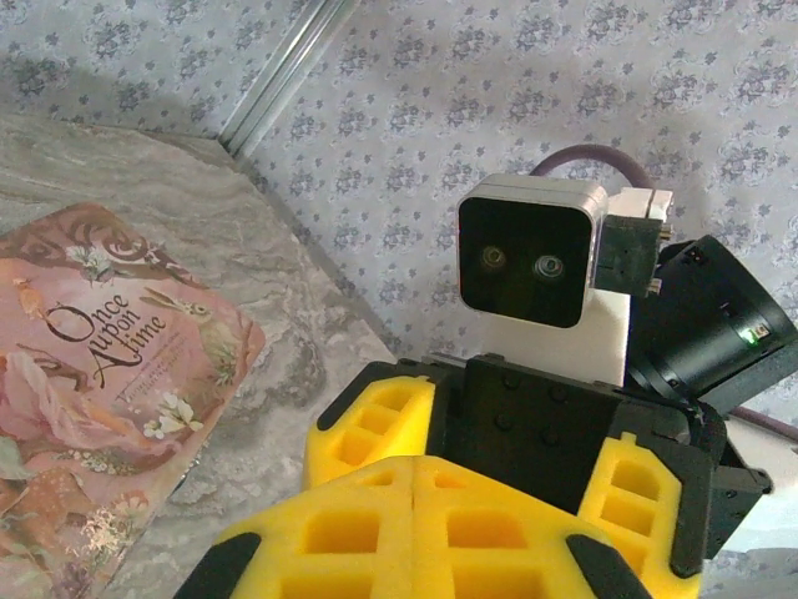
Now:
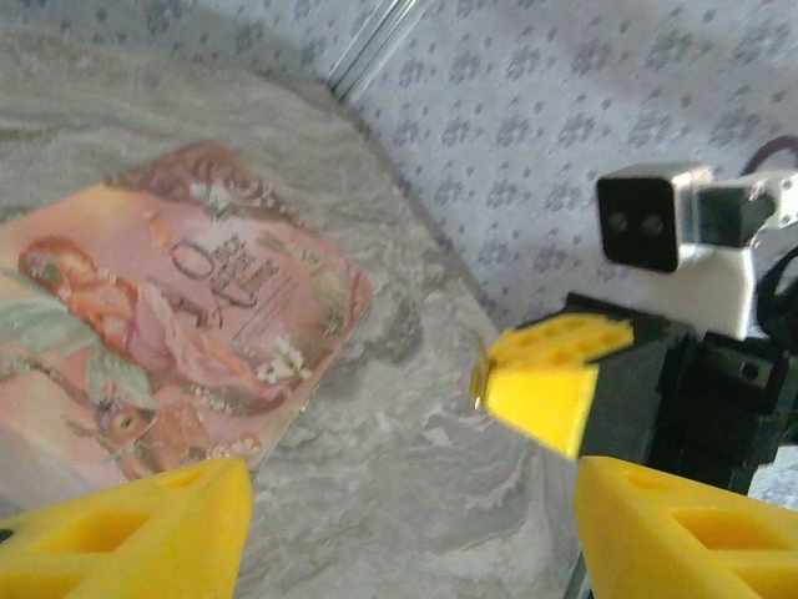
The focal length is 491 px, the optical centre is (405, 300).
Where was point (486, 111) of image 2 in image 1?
[375, 161]
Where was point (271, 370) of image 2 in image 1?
[158, 425]
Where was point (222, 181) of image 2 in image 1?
[102, 242]
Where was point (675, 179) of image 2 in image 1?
moved
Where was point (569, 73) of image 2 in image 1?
[445, 124]
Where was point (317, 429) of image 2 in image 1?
[218, 482]
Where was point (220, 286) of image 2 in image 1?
[100, 347]
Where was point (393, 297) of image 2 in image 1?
[295, 342]
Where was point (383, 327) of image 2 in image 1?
[285, 373]
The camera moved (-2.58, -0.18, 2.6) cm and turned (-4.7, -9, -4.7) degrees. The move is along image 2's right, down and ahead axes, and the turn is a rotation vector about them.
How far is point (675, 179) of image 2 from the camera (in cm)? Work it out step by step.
Same point in image 1: it moved, so can't triangulate
Depth by eye ≈ 18.6 cm
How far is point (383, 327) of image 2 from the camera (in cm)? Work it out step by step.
Same point in image 1: (285, 373)
Lens distortion: small
Corrected for the turn = (285, 373) rotated by (4.7, 9, 4.7) degrees = (361, 324)
Shift in x = 361 - 383 = -22 px
Pixels from centre = 361 - 405 = -44 px
Depth = (focal length * move right - pixels from centre * move ahead) / shift = (491 * (-2.58) - (-44) * 2.6) / (-22) = (-1266.78 - (-114.4)) / (-22) = -1152.38 / (-22) = 52.4 cm
